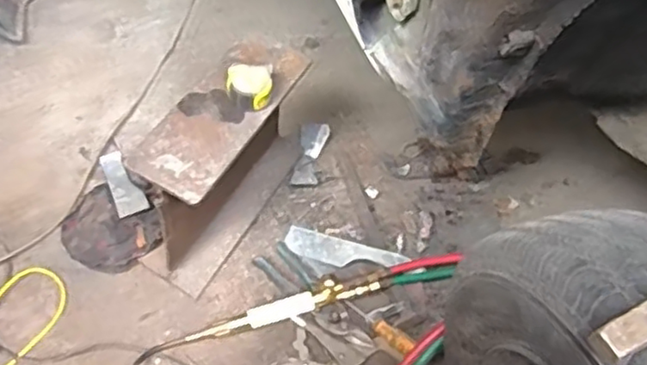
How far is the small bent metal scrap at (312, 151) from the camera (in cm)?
124.1
